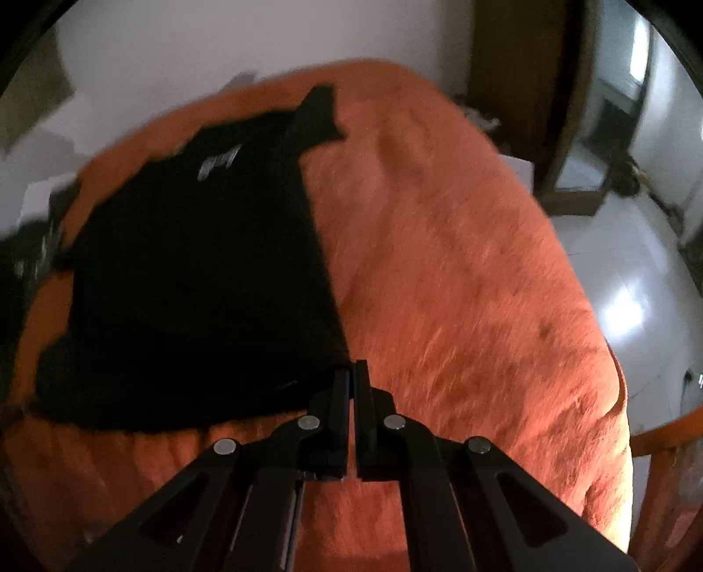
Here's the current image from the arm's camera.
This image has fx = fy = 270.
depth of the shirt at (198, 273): 25 centimetres.
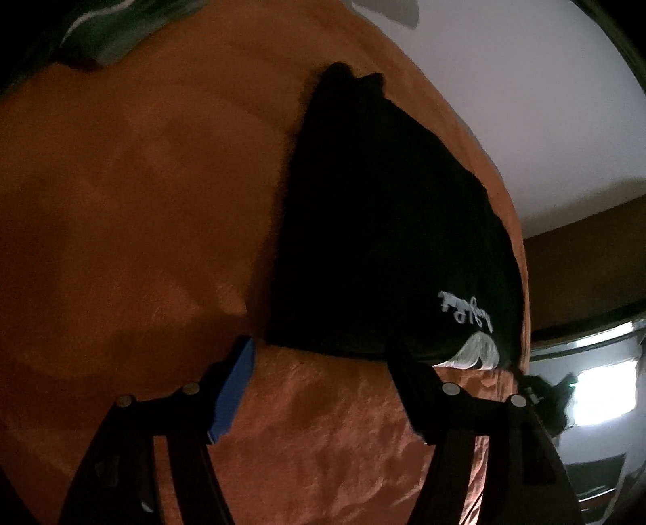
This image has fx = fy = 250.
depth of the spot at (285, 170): 14 centimetres.
